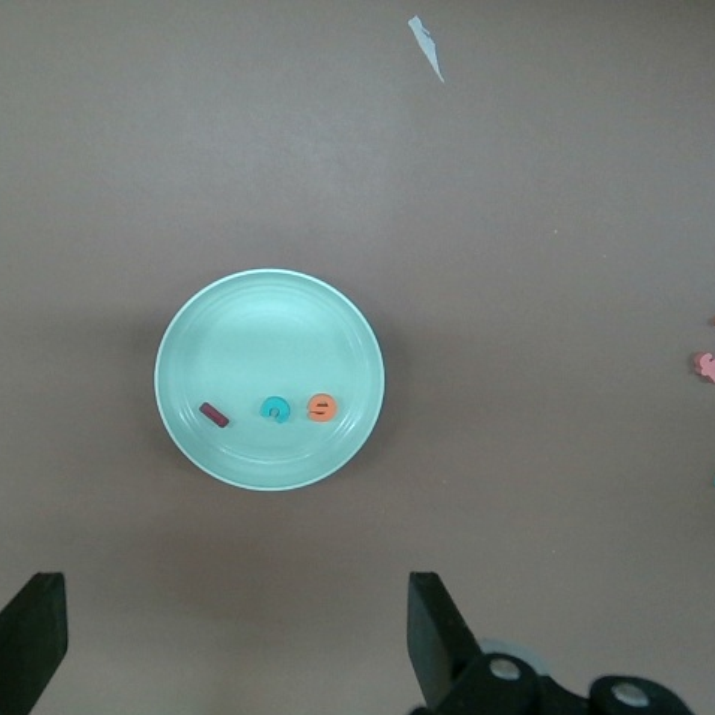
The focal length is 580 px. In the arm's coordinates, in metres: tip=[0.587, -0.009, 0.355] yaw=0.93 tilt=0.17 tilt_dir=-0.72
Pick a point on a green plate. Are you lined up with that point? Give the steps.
Green plate: pixel (265, 332)
Where the gripper would land: (268, 332)
Offset right in the picture ~ -0.002 m
Offset up in the picture ~ 0.000 m
Picture right, in the arm's axes = (cos(yaw), sin(yaw)) = (cos(0.93), sin(0.93)) = (0.598, 0.802)
Picture up, in the arm's axes = (-sin(yaw), cos(yaw)) = (-0.802, 0.598)
Move = offset right * picture right + offset up * picture up = -0.002 * (0.598, 0.802) + 0.000 * (-0.802, 0.598) = (-0.001, -0.002) m
New position = tip + move = (0.587, -0.009) + (-0.001, -0.002) = (0.586, -0.011) m
Length of the move = sqrt((-0.001)**2 + (-0.002)**2) = 0.002 m
Lined up (within 0.02 m)? 0.002 < 0.02, so yes
